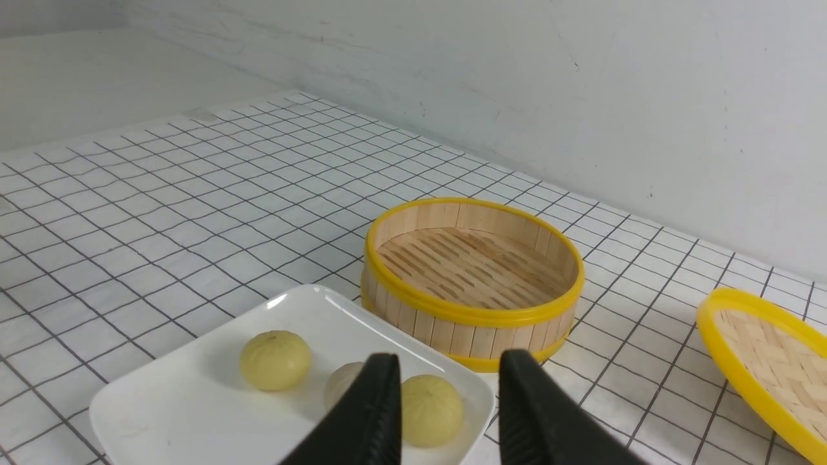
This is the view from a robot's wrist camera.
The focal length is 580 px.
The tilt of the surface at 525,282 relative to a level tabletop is 0°.
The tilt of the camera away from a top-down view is 61°.
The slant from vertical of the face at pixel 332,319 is 79°.
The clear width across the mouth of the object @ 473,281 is 21.2 cm.
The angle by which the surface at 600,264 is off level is 0°.
